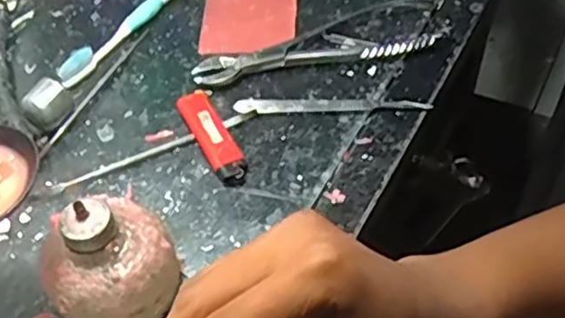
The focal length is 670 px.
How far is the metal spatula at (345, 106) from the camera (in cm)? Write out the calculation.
Edge pixels: (233, 106), (431, 108)
Actual size ≈ 14.5 cm
Size in the image = sqrt((431 - 233)^2 + (108 - 106)^2) = 198 px
Distance from the camera = focal length * actual size / size in the image = 670 * 14.5 / 198 = 49.1 cm
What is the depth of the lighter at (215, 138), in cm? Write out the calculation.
Edge pixels: (188, 93), (241, 183)
Actual size ≈ 7.3 cm
Size in the image = sqrt((241 - 188)^2 + (183 - 93)^2) = 104 px
Distance from the camera = focal length * actual size / size in the image = 670 * 7.3 / 104 = 47.0 cm
